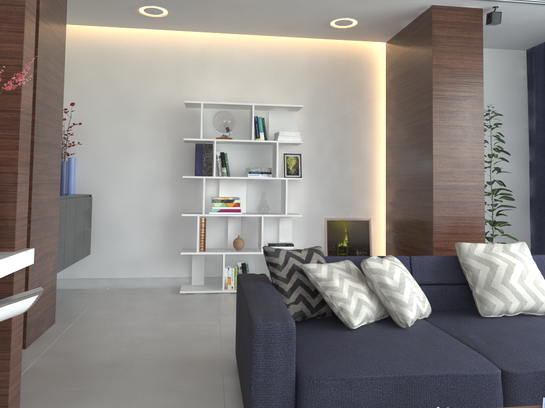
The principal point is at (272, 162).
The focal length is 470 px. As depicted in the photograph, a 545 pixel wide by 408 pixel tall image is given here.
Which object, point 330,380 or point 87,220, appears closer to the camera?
point 330,380

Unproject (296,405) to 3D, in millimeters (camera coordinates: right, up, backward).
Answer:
(92, -946, -1827)

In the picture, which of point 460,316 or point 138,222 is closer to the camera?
point 460,316

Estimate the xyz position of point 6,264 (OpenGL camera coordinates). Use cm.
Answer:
(-89, -35, -158)

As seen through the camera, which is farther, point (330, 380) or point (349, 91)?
point (349, 91)

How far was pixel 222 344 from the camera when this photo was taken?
300 cm

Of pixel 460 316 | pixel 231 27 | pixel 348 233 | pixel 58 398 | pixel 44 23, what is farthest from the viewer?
pixel 348 233

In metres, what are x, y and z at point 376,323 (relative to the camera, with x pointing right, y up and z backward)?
(0.53, -0.82, -2.40)

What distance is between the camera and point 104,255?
4.60 meters

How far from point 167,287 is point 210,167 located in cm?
127

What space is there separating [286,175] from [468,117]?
71.6 inches

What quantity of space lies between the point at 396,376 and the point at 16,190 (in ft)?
5.22

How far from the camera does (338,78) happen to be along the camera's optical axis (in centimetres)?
500

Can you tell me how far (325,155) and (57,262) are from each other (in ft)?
8.97

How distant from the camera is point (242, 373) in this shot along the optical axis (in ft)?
7.14

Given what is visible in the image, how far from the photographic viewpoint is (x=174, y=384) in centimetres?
239

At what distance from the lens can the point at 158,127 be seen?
473 cm

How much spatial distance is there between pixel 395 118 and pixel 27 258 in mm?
3685

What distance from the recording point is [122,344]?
9.76ft

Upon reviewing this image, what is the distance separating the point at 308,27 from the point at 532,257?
9.17 ft

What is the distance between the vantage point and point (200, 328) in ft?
10.9

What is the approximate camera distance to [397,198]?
4.57 metres

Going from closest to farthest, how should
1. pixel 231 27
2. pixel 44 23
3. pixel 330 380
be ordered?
1. pixel 330 380
2. pixel 44 23
3. pixel 231 27
